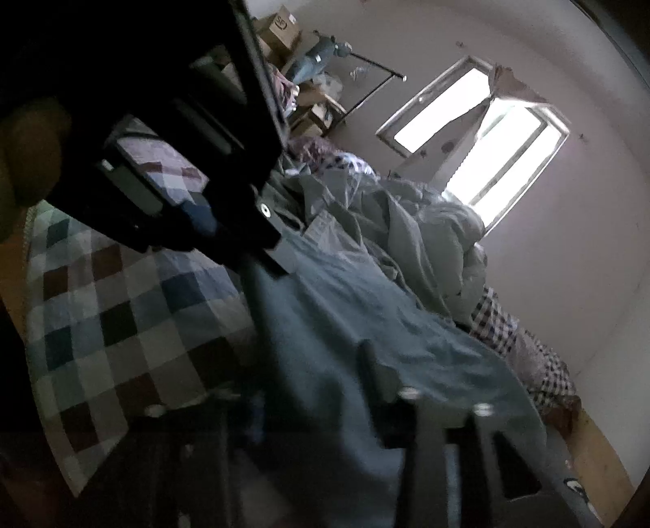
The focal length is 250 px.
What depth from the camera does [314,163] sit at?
94.4 centimetres

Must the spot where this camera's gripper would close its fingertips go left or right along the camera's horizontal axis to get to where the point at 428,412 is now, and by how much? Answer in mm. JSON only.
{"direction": "right", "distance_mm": 31}

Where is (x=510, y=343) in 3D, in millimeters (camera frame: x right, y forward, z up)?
(738, 744, -243)

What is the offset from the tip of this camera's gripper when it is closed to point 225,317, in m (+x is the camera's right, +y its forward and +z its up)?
(-0.058, 0.012, 0.015)

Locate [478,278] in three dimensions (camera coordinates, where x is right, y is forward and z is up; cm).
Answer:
(44.6, 60.5, 0.9)

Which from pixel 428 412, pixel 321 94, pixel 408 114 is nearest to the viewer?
pixel 428 412

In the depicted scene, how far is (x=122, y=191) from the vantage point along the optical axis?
0.082 meters

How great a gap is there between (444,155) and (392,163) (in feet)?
1.142

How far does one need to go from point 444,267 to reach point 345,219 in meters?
0.309

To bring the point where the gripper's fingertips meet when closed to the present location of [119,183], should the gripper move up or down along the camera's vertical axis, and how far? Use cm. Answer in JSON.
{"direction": "up", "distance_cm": 8.0}

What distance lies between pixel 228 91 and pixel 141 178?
0.204 feet

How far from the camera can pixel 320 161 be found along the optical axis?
0.950 meters

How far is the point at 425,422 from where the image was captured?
0.193ft

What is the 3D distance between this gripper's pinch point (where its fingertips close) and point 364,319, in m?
0.060

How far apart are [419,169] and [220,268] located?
141.2 centimetres

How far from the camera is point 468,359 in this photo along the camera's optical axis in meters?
0.256

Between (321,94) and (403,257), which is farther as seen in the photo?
(321,94)

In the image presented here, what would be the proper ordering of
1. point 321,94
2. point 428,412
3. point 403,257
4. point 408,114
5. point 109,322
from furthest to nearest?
point 408,114 → point 321,94 → point 403,257 → point 109,322 → point 428,412

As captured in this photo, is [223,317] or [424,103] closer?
[223,317]

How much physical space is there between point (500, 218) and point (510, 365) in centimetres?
87.6

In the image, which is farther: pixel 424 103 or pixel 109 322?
pixel 424 103

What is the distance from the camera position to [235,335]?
0.137m

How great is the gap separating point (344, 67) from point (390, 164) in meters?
0.850

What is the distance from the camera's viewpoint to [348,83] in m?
1.377

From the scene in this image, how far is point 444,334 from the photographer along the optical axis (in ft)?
0.899

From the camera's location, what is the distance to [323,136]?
146.4cm

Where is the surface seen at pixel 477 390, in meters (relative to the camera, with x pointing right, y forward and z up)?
(0.176, 0.220, -0.123)
